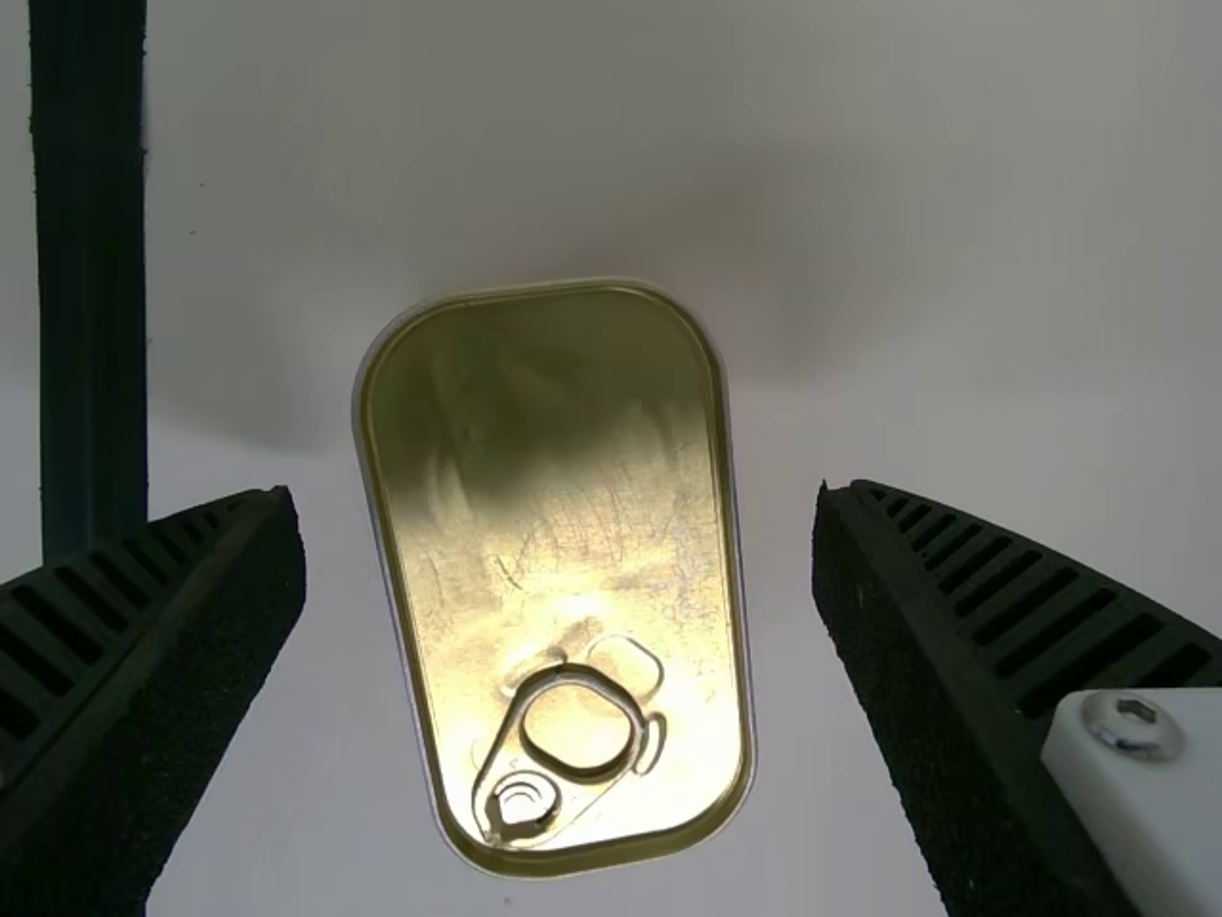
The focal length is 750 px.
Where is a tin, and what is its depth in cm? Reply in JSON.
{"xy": [556, 497], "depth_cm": 11.5}
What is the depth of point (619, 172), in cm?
15.2
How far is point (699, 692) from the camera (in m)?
0.125
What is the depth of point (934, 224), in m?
0.164
